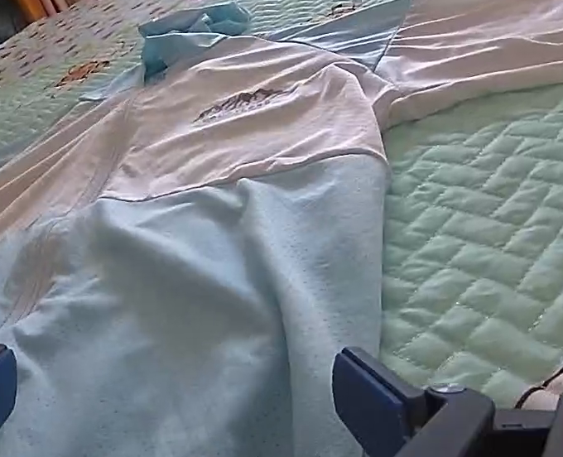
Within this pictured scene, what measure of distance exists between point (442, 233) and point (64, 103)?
1.679 ft

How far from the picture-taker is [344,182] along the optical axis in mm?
264

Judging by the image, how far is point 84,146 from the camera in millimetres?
440

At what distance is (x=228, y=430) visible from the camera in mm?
176

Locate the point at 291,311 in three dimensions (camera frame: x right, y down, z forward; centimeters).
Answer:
(0.4, 2.7, 20.4)

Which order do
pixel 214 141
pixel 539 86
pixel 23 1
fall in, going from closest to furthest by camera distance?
pixel 539 86 → pixel 214 141 → pixel 23 1

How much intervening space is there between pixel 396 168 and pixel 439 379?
128 mm

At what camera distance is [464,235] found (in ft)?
0.75

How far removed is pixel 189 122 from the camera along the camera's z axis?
0.42 meters

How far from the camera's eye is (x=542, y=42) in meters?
0.31

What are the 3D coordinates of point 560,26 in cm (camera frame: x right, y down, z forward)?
(18.1, -12.3, 34.7)

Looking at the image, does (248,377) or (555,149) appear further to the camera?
(555,149)

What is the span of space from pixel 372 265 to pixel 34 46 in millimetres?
1223

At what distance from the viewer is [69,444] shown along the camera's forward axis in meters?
0.19

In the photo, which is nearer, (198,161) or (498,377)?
(498,377)

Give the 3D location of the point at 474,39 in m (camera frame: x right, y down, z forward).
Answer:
(0.126, -0.117, 0.367)

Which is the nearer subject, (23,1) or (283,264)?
(283,264)

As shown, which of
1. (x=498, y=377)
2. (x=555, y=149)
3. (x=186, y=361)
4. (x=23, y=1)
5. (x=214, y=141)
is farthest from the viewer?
(x=23, y=1)

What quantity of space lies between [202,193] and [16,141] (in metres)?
0.38

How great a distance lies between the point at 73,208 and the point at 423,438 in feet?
1.03

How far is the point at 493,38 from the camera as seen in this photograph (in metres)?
0.34

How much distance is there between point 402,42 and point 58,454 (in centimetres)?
33.5

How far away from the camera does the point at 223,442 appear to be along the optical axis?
17.3 centimetres
